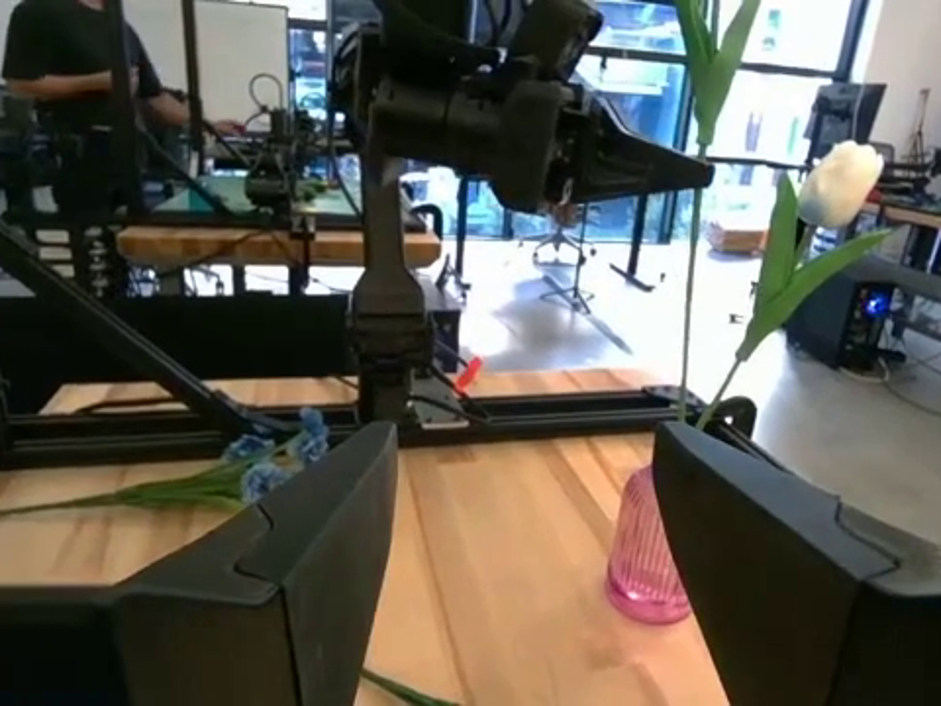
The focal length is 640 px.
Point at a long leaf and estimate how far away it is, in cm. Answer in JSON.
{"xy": [834, 261], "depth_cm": 35.8}
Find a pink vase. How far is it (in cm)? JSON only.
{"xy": [647, 597], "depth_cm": 44.7}
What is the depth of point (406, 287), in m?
0.609
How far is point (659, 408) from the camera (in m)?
0.744
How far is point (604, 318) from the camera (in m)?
3.661
